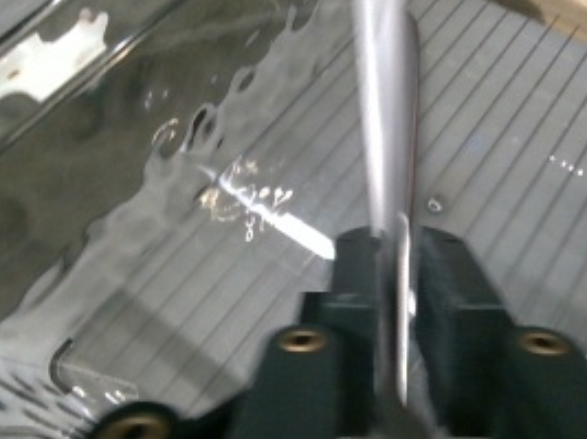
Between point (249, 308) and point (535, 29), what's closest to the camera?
Point (249, 308).
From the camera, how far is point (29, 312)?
About 173 millimeters.
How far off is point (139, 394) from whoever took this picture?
About 161 millimeters.
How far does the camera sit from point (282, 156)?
About 190 millimeters.
